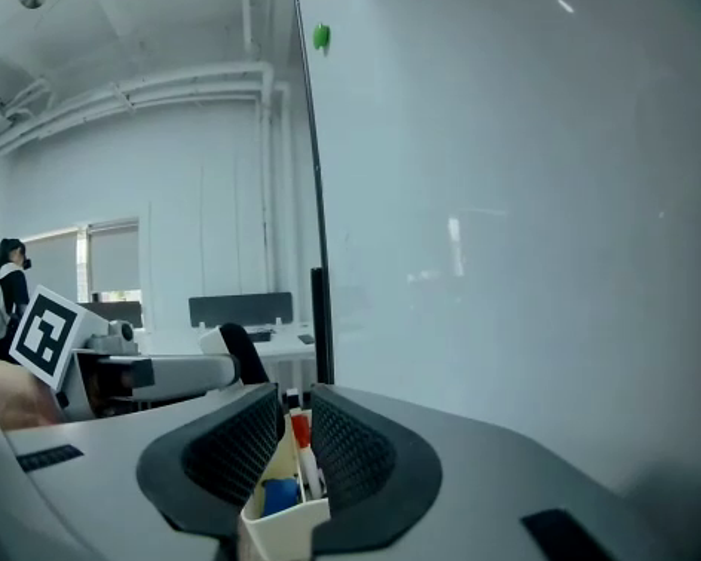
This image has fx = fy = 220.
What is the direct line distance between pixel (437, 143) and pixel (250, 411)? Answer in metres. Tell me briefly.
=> Straight line: 0.12 m.
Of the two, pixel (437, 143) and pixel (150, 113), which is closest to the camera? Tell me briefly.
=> That would be pixel (437, 143).
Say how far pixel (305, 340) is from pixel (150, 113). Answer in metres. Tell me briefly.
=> The distance is about 2.58 m.
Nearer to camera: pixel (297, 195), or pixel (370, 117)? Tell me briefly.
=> Pretty sure it's pixel (370, 117).
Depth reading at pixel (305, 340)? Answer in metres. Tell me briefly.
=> Estimated at 1.30 m.
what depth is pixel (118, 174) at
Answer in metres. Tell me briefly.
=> Looks like 1.25 m.
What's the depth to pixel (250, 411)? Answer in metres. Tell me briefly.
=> I'd estimate 0.07 m.
